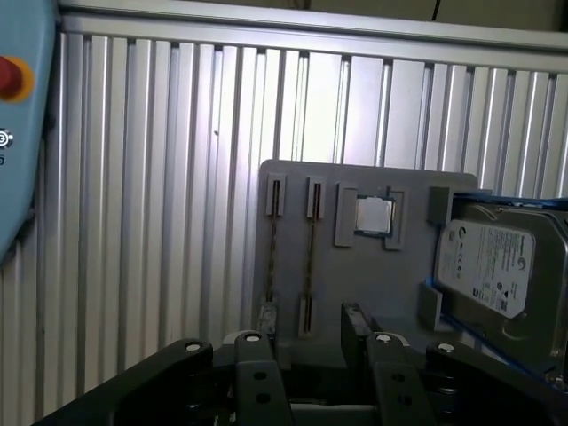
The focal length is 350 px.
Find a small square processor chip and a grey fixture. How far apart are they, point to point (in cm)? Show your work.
Small square processor chip: at (373, 216), depth ≈ 32.1 cm
Grey fixture: at (399, 283), depth ≈ 33.6 cm
Offset across the image ≈ 7.0 cm
Depth offset = 33.6 − 32.1 = 1.5 cm
Total distance = √(offset across the image² + depth offset²) = √(7.0² + 1.5²) = 7.2 cm
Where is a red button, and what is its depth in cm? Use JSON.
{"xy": [13, 81], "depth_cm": 27.5}
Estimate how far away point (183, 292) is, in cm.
34.1
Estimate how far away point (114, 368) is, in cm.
34.6
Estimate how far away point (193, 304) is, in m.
0.34
